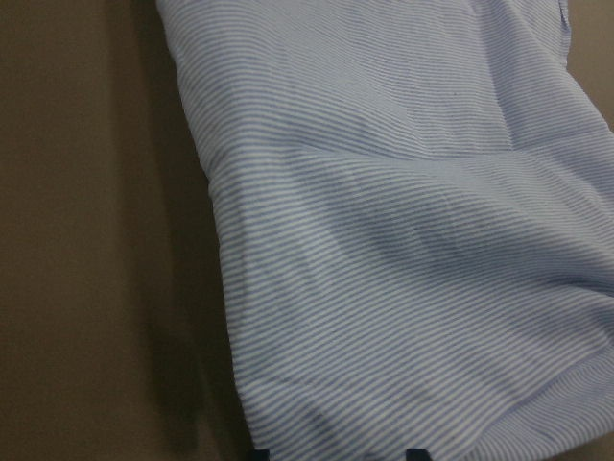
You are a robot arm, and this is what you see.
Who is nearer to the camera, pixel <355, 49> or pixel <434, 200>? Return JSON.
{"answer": "pixel <434, 200>"}
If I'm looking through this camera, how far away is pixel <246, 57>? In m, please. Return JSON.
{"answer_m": 0.165}
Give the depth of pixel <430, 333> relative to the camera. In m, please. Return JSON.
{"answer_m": 0.180}
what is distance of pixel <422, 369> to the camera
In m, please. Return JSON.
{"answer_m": 0.171}
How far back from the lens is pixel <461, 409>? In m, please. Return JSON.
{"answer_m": 0.170}
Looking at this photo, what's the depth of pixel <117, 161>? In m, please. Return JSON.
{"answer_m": 0.174}
